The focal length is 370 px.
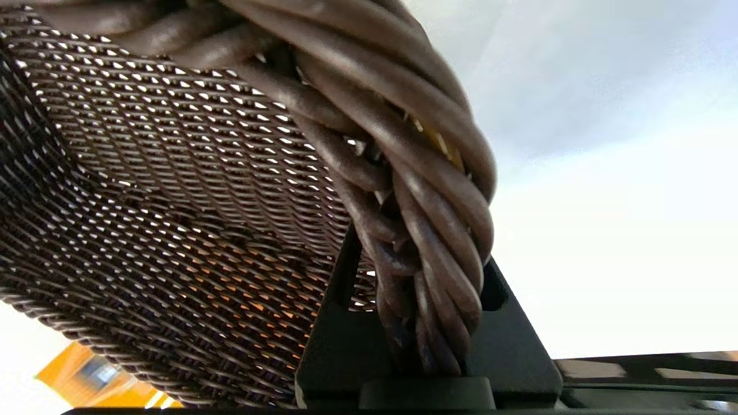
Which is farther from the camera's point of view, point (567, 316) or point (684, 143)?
point (567, 316)

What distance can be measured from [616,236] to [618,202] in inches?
1.19

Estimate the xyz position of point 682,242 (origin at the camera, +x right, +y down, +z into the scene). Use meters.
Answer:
(0.203, 0.021, 0.239)

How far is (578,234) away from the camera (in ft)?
0.915

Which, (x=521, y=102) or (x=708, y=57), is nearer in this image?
(x=708, y=57)

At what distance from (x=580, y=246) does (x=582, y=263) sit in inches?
0.69

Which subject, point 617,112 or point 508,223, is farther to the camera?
point 508,223

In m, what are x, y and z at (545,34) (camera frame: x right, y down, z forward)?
(0.097, -0.097, 0.205)

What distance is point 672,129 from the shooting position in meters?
0.202

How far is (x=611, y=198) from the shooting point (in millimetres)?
247

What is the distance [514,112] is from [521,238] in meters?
0.115

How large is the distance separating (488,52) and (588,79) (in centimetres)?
5.9

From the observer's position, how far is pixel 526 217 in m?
0.294

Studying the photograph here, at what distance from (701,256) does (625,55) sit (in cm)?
14.4

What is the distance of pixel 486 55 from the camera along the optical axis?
0.229 metres

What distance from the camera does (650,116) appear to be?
204 millimetres

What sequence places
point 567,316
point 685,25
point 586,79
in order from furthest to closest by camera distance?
point 567,316 > point 586,79 > point 685,25

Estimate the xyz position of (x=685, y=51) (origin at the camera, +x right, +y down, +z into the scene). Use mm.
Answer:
(152, -77, 178)

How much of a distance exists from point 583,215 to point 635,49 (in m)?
0.117

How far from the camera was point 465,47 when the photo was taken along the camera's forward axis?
23.3cm

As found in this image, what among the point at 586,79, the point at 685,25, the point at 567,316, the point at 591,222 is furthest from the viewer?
the point at 567,316

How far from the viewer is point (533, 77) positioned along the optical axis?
0.224 metres

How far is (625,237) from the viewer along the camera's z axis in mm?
259
